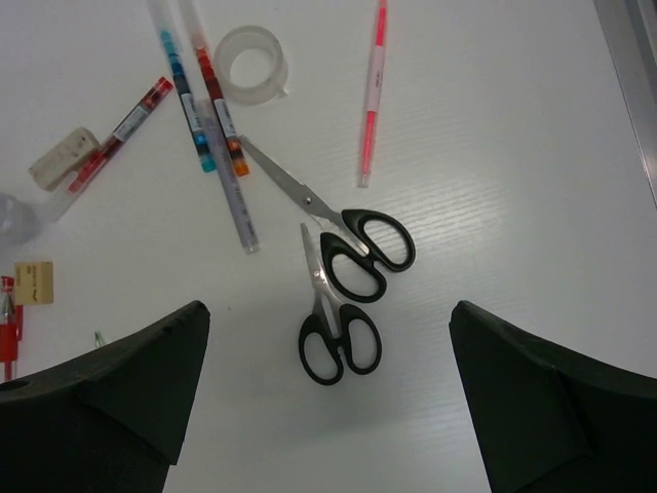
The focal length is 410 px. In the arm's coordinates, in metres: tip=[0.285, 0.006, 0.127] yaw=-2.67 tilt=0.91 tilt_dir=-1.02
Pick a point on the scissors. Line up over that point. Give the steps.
Scissors: pixel (355, 252)
Going straight down, the gripper lands at: (349, 294)
Offset right in the picture: about 0.005 m
Offset up in the picture: about 0.030 m
Picture right, in the arm's axes = (cos(yaw), sin(yaw)) = (cos(-2.67), sin(-2.67)) = (-0.891, -0.454)
Picture up, in the arm's axes = (-sin(yaw), cos(yaw)) = (0.454, -0.891)
Move = offset right * picture right + offset up * picture up = 0.005 * (-0.891, -0.454) + 0.030 * (0.454, -0.891) = (0.009, -0.029) m
Goal = tip + move = (0.285, 0.006) + (0.009, -0.029) = (0.294, -0.023) m
Length of the move = sqrt(0.009^2 + (-0.029)^2) = 0.030 m
Lined up before the move (within 0.02 m)? 0.030 >= 0.02, so no
